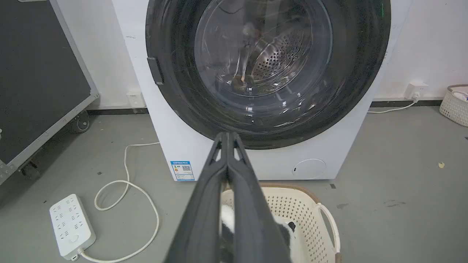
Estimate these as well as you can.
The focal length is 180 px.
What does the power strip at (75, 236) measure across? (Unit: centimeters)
10.7 cm

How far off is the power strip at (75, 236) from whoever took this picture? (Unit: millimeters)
530 mm

